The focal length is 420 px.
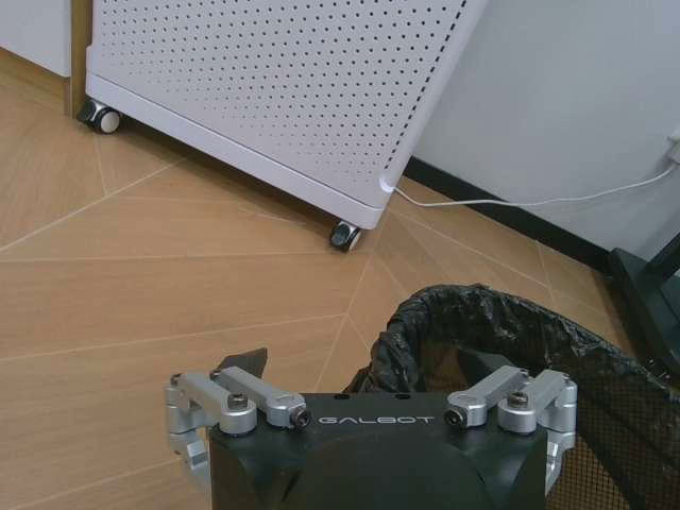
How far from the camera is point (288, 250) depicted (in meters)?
0.689

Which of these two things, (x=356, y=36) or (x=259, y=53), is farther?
(x=259, y=53)

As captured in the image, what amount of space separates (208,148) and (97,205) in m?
0.201

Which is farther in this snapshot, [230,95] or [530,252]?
[530,252]

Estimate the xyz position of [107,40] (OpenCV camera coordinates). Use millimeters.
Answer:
(-374, -355, 669)

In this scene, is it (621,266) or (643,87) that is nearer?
(643,87)

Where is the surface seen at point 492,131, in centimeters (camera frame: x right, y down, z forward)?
(37.8, -32.2, 103.2)

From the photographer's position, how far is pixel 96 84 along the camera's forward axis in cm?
71.2

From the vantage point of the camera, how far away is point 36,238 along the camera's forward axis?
1.693 feet

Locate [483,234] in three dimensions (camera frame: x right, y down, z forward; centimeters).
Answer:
(35.6, -6.6, 103.4)

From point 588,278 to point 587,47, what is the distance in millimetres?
543

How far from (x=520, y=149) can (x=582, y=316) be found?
0.428 metres

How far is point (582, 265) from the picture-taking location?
3.651 feet

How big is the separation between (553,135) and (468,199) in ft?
0.818

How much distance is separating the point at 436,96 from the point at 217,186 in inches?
16.06

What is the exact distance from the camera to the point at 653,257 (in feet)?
3.253

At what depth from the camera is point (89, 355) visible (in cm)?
42.6

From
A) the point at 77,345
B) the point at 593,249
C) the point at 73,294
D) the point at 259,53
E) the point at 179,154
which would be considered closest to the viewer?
the point at 77,345

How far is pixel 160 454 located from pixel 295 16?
1.840 ft

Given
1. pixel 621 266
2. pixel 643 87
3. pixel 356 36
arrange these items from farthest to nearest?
pixel 621 266
pixel 643 87
pixel 356 36

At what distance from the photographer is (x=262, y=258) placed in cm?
64.7

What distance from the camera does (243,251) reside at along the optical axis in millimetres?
643

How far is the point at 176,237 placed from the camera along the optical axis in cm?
61.4
